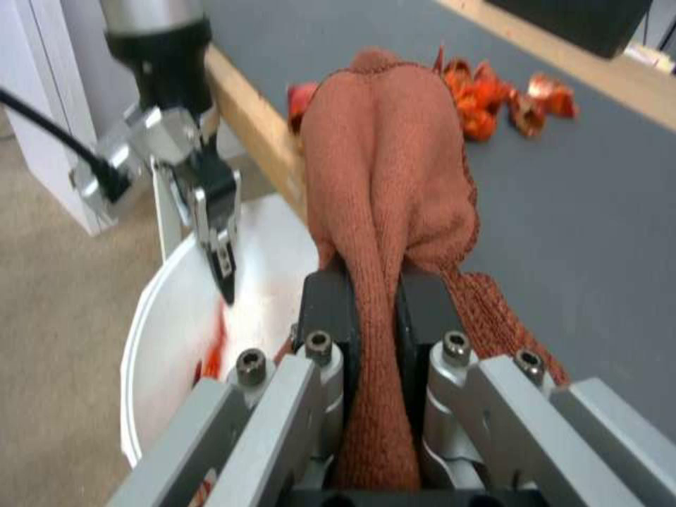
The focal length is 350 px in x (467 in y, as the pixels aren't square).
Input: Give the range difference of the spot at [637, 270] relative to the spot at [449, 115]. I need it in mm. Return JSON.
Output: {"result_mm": 71}
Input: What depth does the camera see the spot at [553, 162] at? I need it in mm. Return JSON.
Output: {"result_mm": 287}
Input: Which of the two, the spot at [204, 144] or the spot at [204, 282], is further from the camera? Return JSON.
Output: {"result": "spot at [204, 282]"}
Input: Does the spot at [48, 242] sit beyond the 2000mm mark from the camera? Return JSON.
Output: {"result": false}
